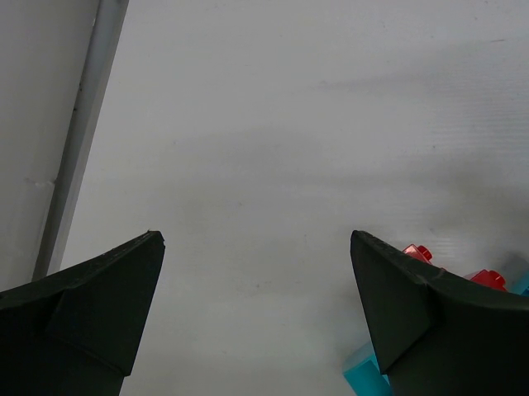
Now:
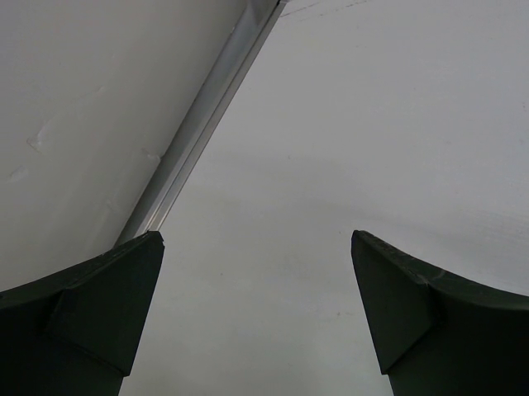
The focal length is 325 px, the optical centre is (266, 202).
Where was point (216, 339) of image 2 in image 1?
[149, 350]
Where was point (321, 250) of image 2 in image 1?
[230, 226]
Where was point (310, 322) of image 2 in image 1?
[235, 301]
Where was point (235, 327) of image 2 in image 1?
[165, 332]
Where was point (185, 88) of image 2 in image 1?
[57, 98]
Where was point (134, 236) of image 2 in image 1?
[47, 272]
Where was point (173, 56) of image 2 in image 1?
[25, 66]
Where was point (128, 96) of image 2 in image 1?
out of view
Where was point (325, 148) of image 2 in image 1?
[210, 121]
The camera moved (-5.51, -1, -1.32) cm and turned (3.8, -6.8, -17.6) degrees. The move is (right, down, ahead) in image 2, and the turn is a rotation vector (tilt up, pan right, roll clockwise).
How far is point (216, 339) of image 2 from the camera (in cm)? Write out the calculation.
In image 1: (149, 350)
Lens distortion: small
Corrected for the turn = (149, 350) rotated by (-3.8, 6.8, 17.6) degrees = (146, 333)
Parallax in x = 146 − 216 = -70 px
Pixels from centre = 146 − 266 = -120 px
Depth = (focal length × move right − pixels from centre × move ahead) ÷ parallax = (325 × (-5.51) − (-120) × (-1.32)) ÷ (-70) = (-1790.75 − 158.4) ÷ (-70) = -1949.15 ÷ (-70) = 27.8 cm
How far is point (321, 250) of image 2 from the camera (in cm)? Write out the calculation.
In image 1: (230, 226)
Lens distortion: small
Corrected for the turn = (230, 226) rotated by (-3.8, 6.8, 17.6) degrees = (259, 241)
Parallax in x = 259 − 321 = -62 px
Pixels from centre = 259 − 266 = -7 px
Depth = (focal length × move right − pixels from centre × move ahead) ÷ parallax = (325 × (-5.51) − (-7) × (-1.32)) ÷ (-62) = (-1790.75 − 9.24) ÷ (-62) = -1799.99 ÷ (-62) = 29.0 cm
